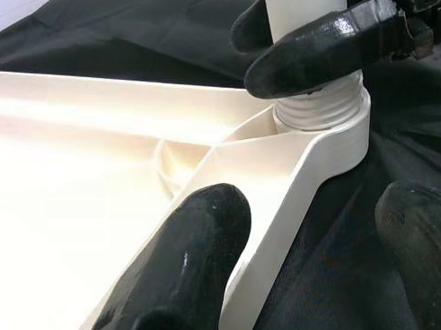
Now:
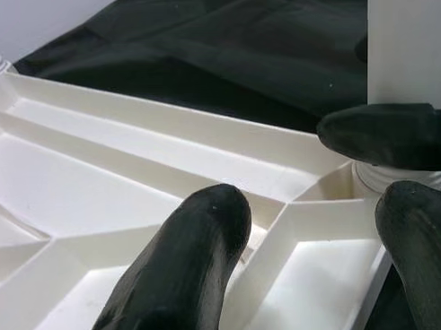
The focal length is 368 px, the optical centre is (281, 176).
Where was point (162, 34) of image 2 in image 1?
[108, 18]
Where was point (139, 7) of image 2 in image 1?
out of view
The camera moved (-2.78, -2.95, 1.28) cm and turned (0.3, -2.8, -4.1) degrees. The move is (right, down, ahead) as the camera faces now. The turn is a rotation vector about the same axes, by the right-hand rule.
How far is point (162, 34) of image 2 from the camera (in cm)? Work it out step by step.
Match in image 1: (108, 18)
Lens distortion: small
Without the rotation = (108, 18) rotated by (-0.3, 2.8, 4.1) degrees = (141, 12)
Shift in y = 12 - 34 = -22 px
Pixels from centre = 12 - 176 = -164 px
Depth = (focal length × move down - pixels from centre × move ahead) / shift = (368 × (-2.95) - (-164) × 1.28) / (-22) = (-1085.6 - (-209.92)) / (-22) = -875.68 / (-22) = 39.8 cm
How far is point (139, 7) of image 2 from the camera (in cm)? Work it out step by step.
Match in image 1: out of view, so can't triangulate
Depth by eye ≈ 47.9 cm
